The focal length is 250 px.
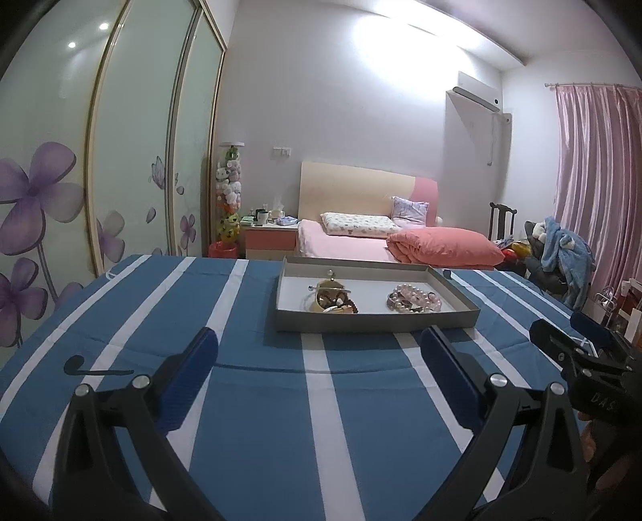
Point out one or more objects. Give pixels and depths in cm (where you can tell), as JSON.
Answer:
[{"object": "small gold-coloured dish", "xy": [330, 299], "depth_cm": 37.4}, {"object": "bed", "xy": [360, 244], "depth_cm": 181.6}, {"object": "shallow grey tray", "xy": [378, 320], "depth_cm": 32.2}, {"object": "wardrobe", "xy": [80, 179]}]

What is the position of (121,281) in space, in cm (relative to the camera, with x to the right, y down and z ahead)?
(-39.9, 4.0, 37.4)

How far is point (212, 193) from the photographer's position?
2.09 m

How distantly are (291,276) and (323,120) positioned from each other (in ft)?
7.02

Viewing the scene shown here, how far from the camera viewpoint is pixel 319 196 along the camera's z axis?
7.496ft

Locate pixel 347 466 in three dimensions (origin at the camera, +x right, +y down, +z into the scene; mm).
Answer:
(22, 166, 147)

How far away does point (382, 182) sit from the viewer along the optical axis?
7.619ft

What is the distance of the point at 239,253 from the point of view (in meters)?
2.19

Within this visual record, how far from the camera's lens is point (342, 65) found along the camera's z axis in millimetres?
1909

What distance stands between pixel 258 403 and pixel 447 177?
2.93m

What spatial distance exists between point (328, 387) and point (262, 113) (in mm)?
2412

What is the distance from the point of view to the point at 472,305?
0.36 metres

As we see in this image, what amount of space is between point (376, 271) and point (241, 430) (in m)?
0.41

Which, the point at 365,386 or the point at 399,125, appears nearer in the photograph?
the point at 365,386

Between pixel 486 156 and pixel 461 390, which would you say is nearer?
pixel 461 390

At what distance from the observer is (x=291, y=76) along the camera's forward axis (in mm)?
1901

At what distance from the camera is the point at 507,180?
240.7 centimetres

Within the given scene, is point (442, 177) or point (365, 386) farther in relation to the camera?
point (442, 177)
